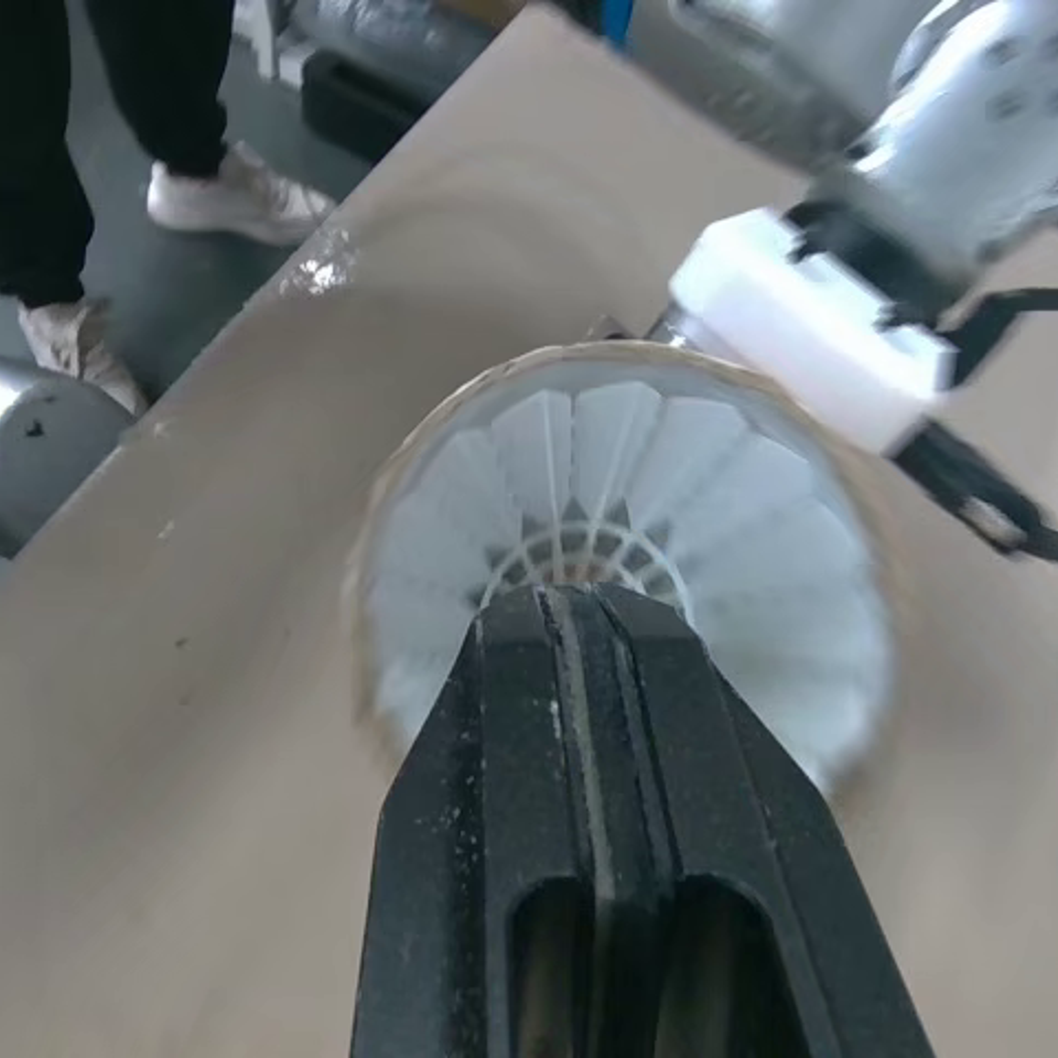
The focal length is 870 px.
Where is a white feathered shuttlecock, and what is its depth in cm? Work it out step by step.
Position in the image: (646, 468)
Edges: (365, 531), (878, 579)
Span in the image = sqrt((878 - 365)**2 + (579 - 531)**2) = 515 px
True span ~ 7.6 cm
Distance = focal length * true span / span in the image = 870 * 7.6 / 515 = 12.8 cm
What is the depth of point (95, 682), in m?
0.212
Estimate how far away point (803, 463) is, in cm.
12.9
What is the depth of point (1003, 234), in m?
0.175
